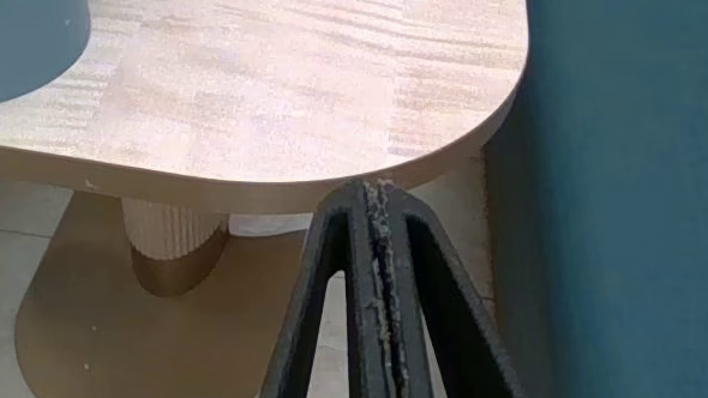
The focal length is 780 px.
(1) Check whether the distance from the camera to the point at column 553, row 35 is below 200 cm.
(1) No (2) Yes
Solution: 2
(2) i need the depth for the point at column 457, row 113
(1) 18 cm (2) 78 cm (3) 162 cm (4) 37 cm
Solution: 4
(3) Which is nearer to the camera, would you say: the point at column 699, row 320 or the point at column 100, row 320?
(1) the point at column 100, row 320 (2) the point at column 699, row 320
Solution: 2
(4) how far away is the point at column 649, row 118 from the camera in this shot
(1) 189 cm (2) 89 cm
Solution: 2
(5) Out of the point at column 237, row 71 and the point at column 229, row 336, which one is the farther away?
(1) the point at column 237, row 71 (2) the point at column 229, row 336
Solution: 2
